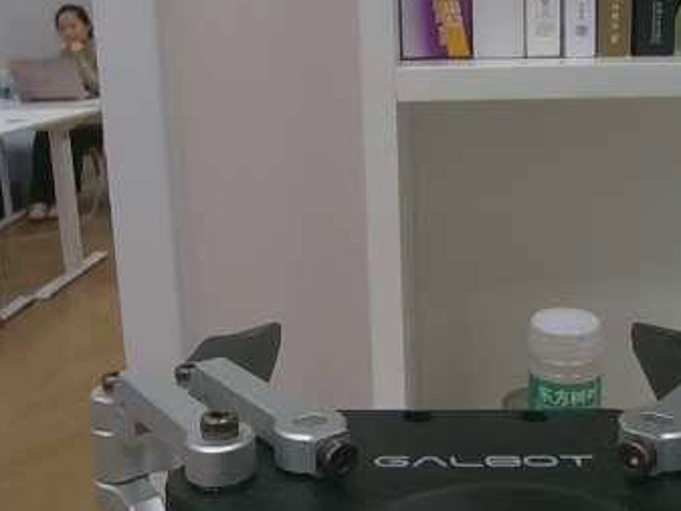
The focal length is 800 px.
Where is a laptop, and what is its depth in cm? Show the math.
Pixel: (53, 77)
Edge pixels: (13, 81), (80, 78)
Size in the image = √((80 - 13)² + (81 - 78)²) = 67 px
Actual size ≈ 34.2 cm
Distance from the camera = focal length × actual size / size in the image = 800 × 34.2 / 67 = 408.4 cm
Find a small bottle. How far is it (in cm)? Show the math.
Pixel: (564, 340)
Edge pixels: (530, 358), (601, 358)
Size in the image = 601 - 530 = 71 px
Actual size ≈ 3.9 cm
Distance from the camera = focal length × actual size / size in the image = 800 × 3.9 / 71 = 43.9 cm
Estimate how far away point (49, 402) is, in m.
2.335
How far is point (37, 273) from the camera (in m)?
3.431
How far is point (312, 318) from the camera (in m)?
0.710
